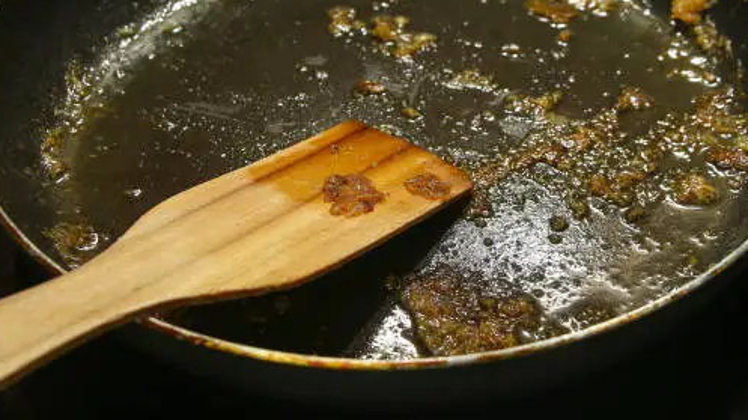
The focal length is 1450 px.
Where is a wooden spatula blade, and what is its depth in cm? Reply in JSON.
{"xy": [291, 213], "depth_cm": 39.8}
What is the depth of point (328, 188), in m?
0.408
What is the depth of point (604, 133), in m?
0.450
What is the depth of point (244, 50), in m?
0.484
